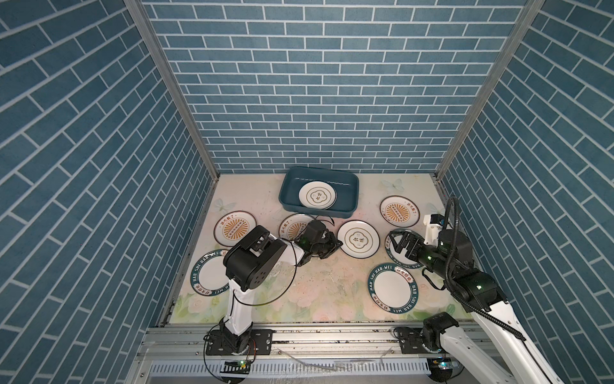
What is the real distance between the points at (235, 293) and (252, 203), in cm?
61.8
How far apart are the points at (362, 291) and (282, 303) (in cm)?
29.3
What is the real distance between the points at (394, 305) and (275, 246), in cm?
52.2
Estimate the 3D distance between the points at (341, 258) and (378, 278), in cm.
16.0
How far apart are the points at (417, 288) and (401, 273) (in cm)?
7.4
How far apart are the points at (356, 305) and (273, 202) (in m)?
0.59
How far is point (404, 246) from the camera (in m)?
0.65
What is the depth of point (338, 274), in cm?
90.0
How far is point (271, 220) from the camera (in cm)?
106.7
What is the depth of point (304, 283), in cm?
88.0
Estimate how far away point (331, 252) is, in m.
0.90
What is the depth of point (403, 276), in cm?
88.9
